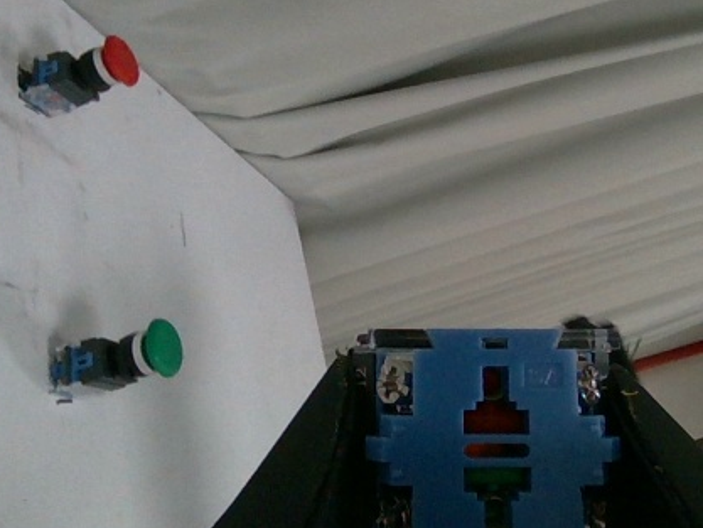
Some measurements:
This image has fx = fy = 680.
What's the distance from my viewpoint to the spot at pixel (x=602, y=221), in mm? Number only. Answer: 1195
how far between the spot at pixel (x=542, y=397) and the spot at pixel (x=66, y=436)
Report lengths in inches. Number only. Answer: 17.0
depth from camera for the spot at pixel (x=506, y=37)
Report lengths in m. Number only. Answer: 0.682
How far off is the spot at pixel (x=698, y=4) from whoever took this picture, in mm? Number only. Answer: 658
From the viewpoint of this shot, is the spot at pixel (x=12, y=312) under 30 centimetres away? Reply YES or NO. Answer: NO
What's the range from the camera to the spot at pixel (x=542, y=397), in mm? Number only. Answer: 81
